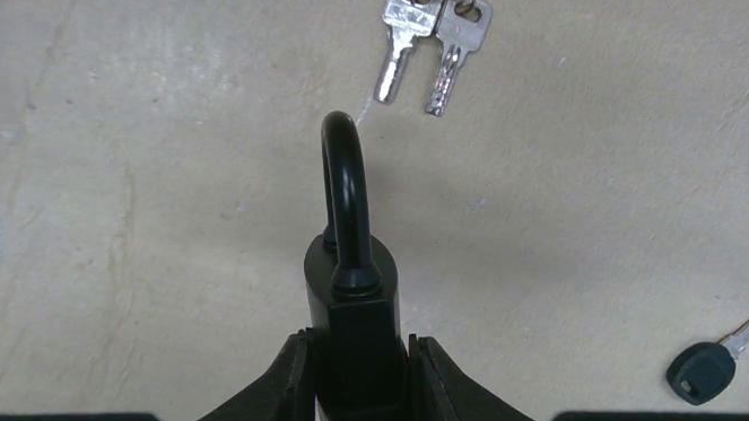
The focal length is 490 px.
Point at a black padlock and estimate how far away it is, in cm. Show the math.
Location: (354, 303)
Edges: (308, 290), (397, 280)
Span in pixels = √((397 - 308)² + (290 - 280)²) = 90 px
Physical span ≈ 2.2 cm
Depth = focal length · physical span / span in pixels = 490 · 2.2 / 90 = 12.0 cm
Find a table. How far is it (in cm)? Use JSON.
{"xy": [113, 201], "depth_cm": 18.2}
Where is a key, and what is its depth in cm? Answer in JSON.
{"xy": [704, 370], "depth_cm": 21.6}
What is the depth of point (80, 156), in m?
0.176
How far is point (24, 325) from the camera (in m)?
0.195
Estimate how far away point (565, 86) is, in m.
0.180
